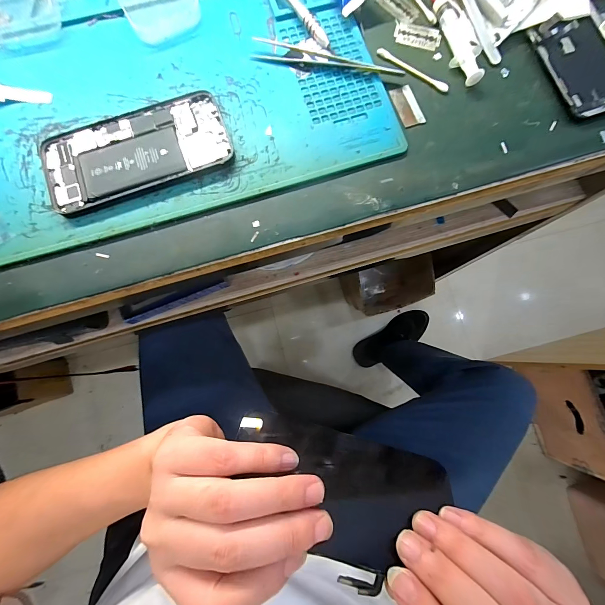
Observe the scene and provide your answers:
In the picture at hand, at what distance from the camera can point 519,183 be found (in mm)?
266

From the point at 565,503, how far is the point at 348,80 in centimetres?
122.7

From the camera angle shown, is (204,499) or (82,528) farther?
(82,528)

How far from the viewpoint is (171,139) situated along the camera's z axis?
0.247 meters

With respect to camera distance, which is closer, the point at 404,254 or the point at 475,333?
the point at 404,254

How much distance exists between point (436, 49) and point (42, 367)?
110.3cm

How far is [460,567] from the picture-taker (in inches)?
5.97

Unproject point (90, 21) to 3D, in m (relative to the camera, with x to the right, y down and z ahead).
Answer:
(-0.187, -0.248, 0.268)

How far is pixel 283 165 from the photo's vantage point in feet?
0.825

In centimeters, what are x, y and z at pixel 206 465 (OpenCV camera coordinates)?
(-5.2, 8.8, 16.3)

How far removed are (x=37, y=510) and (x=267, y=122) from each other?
0.351m

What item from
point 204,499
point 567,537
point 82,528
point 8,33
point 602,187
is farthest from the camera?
point 567,537

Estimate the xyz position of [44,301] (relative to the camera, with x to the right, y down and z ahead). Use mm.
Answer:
(-200, 0, 235)

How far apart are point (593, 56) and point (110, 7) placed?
430 mm

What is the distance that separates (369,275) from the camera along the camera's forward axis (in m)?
0.932

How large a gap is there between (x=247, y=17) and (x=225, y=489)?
37.3cm

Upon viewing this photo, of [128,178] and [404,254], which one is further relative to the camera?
[404,254]

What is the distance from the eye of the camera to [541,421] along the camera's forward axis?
0.916 metres

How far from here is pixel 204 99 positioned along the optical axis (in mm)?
256

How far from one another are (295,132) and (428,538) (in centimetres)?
29.7

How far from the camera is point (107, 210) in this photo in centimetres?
24.2

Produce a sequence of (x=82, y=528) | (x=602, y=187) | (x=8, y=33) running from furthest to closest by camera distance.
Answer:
(x=602, y=187)
(x=8, y=33)
(x=82, y=528)

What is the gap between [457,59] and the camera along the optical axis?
0.267 m
